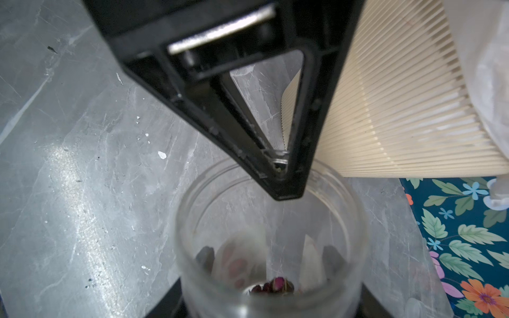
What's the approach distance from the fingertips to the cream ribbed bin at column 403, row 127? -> The cream ribbed bin at column 403, row 127: 84 millimeters.
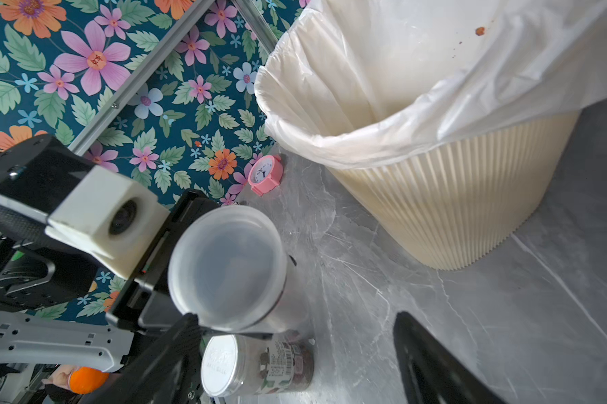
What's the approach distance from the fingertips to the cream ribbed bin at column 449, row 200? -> The cream ribbed bin at column 449, row 200: 99 millimeters.
